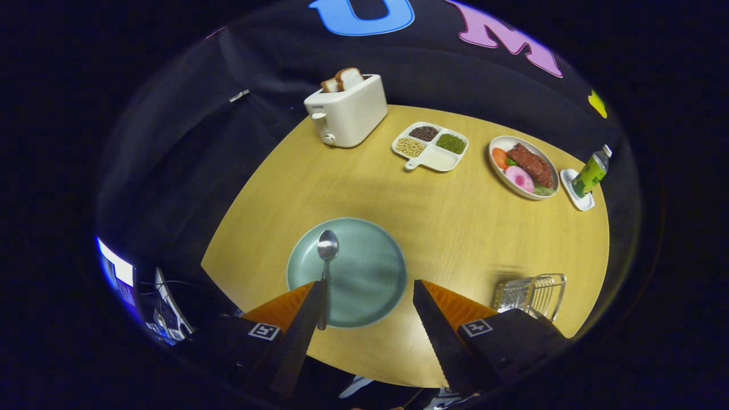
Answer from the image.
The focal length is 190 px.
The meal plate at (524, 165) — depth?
approximately 296 mm
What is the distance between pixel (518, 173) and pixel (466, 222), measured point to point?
approximately 195 mm
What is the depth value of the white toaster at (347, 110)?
approximately 339 mm
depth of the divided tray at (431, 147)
approximately 385 mm
